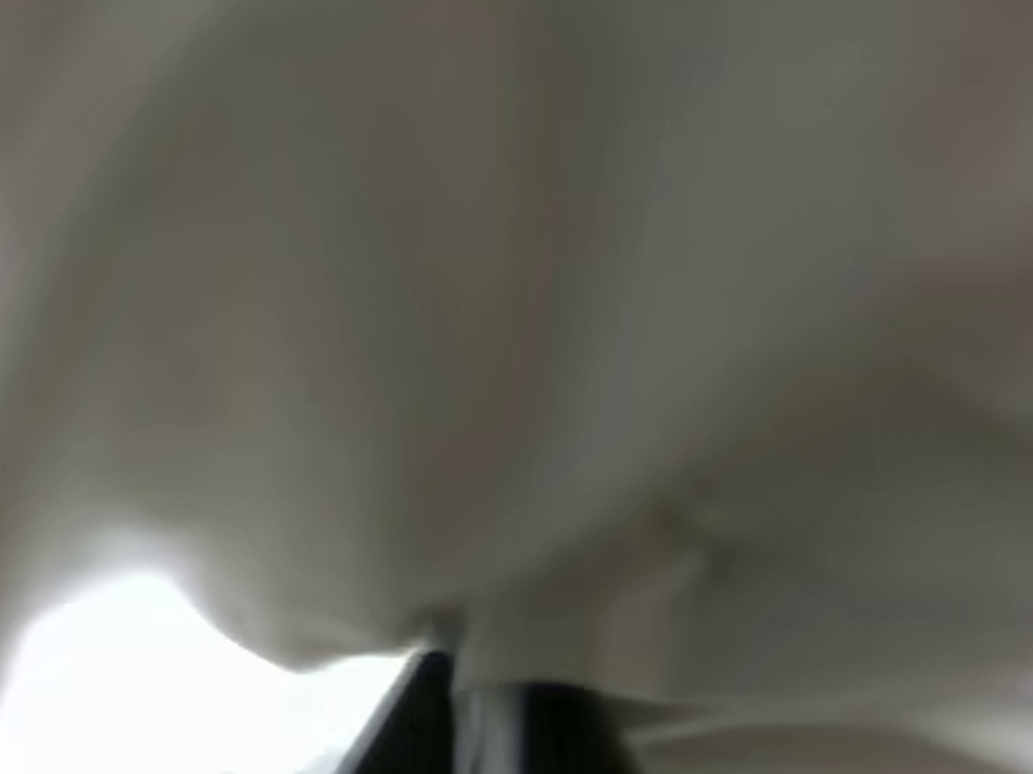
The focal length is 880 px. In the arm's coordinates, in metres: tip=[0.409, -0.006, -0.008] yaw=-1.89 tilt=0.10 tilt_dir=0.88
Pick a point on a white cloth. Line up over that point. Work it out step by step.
White cloth: at (688, 290)
Where the gripper would land: (496, 654)
Offset right in the image ≈ 0.019 m
Offset up in the image ≈ 0.044 m
Image right, in the arm's axes = (cos(yaw), sin(yaw)) = (cos(-1.89), sin(-1.89)) = (-0.314, -0.949)
Image up, in the arm's axes = (-sin(yaw), cos(yaw)) = (0.949, -0.314)
Move = offset right × image right + offset up × image up = 0.019 × (-0.314, -0.949) + 0.044 × (0.949, -0.314) = (0.036, -0.032) m
New position = tip + move = (0.409, -0.006) + (0.036, -0.032) = (0.445, -0.038) m
Length of the move = √(0.036² + (-0.032)²) = 0.048 m
Lined up to begin with (within 0.02 m)? 0.048 ≥ 0.02, so no
